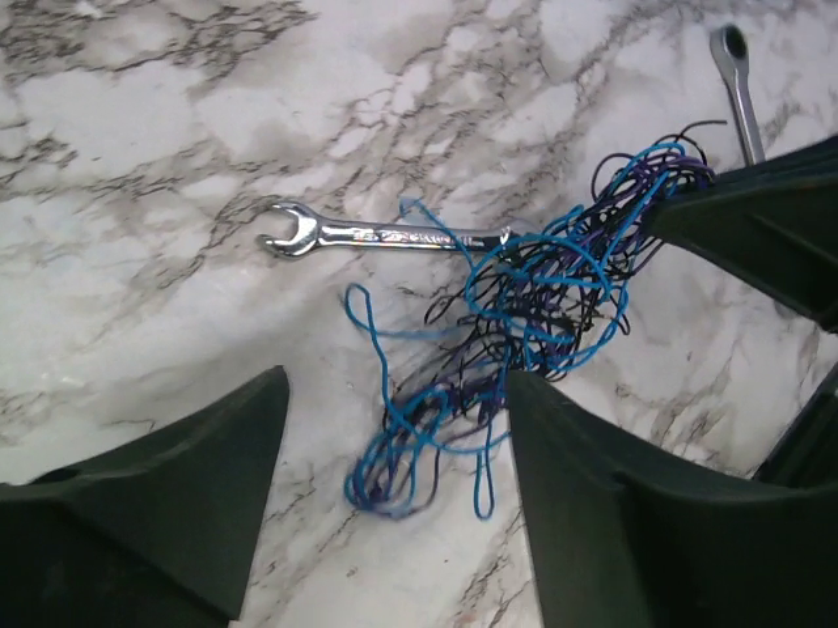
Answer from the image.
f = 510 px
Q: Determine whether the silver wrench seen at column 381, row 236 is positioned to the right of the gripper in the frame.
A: No.
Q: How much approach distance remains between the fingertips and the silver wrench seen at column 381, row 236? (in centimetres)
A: Around 10.2 centimeters.
